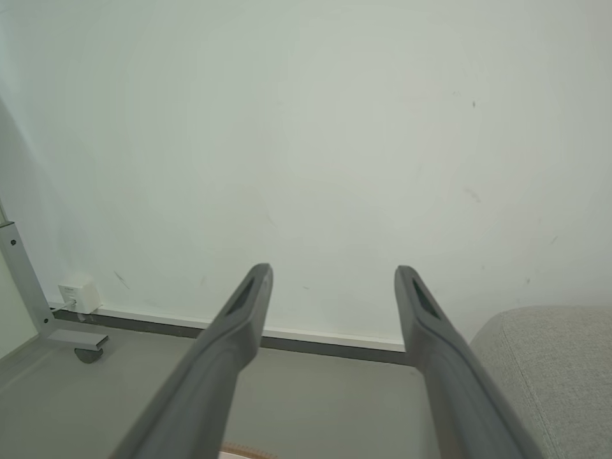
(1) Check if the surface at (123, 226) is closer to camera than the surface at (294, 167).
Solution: nope
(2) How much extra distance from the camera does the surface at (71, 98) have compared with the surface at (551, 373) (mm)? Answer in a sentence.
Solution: The additional distance from the camera to the surface at (71, 98), beyond the surface at (551, 373), is 478 millimeters.
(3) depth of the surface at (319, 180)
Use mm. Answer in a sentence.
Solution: The surface at (319, 180) appears at a camera distance of 652 millimeters.
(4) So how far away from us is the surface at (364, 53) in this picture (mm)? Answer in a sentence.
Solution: Seen from the camera, the surface at (364, 53) lies at a depth of 554 millimeters.
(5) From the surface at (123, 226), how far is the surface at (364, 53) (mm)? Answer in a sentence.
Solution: Measured in 3D, the distance from the surface at (123, 226) to the surface at (364, 53) is 711 millimeters.
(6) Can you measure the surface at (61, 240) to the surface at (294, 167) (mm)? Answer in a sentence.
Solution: The actual distance between the surface at (61, 240) and the surface at (294, 167) is close to 738 millimeters.
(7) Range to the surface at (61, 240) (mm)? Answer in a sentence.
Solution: Along the camera's viewing axis, the surface at (61, 240) is 925 millimeters out.
